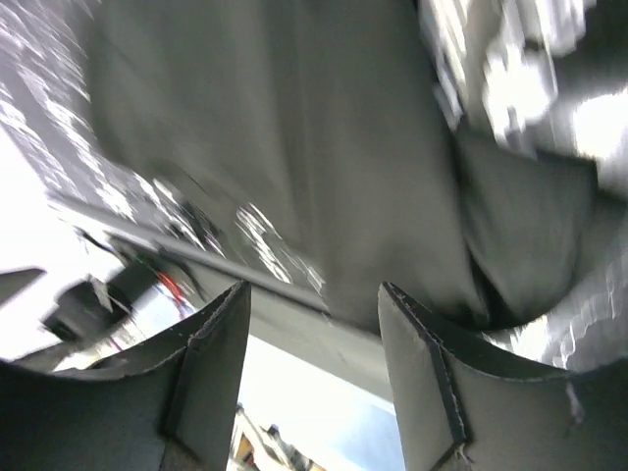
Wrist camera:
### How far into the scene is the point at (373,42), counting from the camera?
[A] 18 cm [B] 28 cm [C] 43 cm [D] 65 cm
A

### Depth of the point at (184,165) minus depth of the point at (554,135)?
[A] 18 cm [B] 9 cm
A

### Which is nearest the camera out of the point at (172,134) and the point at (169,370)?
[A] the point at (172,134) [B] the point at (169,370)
B

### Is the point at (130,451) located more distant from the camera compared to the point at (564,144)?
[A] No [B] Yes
A

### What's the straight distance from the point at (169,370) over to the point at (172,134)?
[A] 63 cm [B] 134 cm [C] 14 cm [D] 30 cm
D

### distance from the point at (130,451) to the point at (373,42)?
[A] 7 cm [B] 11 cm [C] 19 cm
C

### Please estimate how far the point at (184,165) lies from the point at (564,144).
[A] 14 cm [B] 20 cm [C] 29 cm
C

